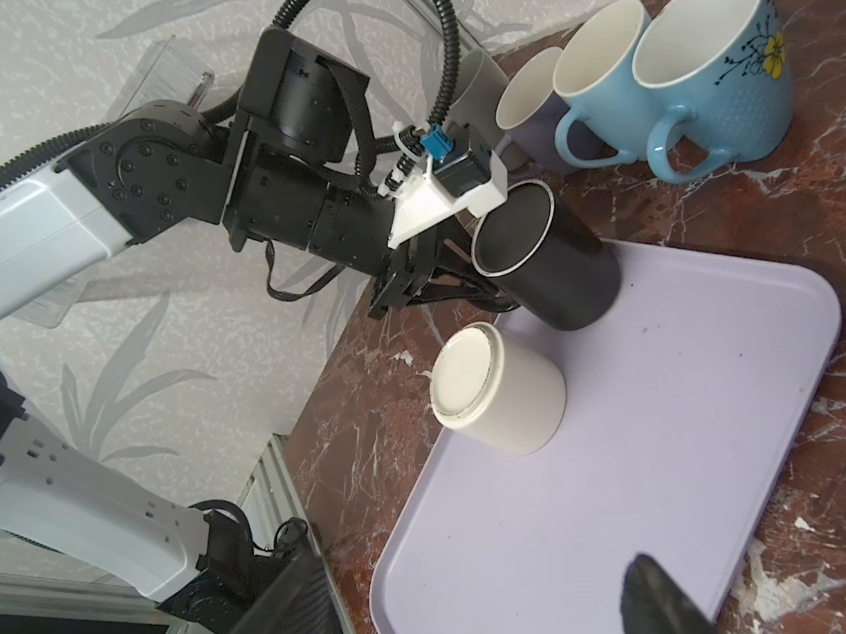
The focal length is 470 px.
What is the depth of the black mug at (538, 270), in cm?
34.2
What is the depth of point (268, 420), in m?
0.810
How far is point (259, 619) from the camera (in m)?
0.073
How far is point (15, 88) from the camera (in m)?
0.566
